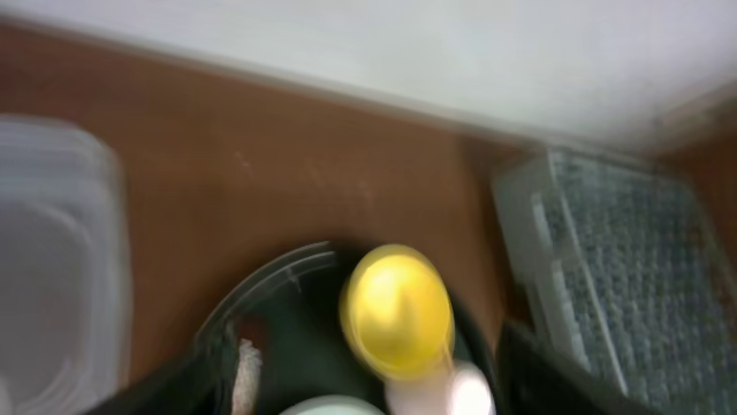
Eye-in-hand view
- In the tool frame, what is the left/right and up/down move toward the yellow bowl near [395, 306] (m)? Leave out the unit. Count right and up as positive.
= (+0.029, -0.212)
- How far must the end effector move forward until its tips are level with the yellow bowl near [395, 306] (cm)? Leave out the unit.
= 26.0
